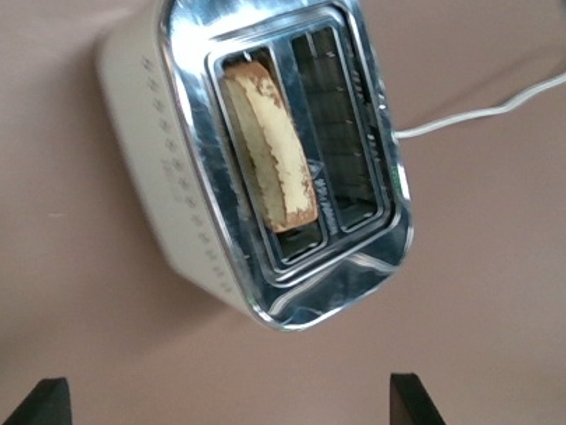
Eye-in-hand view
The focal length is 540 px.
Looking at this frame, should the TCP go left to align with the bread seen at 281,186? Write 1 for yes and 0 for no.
0
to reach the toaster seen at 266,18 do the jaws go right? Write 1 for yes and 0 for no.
1
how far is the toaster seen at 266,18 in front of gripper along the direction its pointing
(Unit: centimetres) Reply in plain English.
The fingertips would come level with the toaster seen at 266,18 after a forward move of 19.2 cm.
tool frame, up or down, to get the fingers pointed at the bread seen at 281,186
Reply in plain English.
To aim directly at the bread seen at 281,186, the end effector must shift, in its own frame, up.
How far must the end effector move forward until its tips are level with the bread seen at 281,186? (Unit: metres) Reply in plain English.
Along the gripper's pointing direction, the bread seen at 281,186 lies ahead of the fingertips by 0.177 m.
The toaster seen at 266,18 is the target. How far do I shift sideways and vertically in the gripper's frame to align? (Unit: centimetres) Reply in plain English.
The in-plane displacement from the gripper axis to the toaster seen at 266,18 amounts to 1.2 cm right and 14.4 cm up.
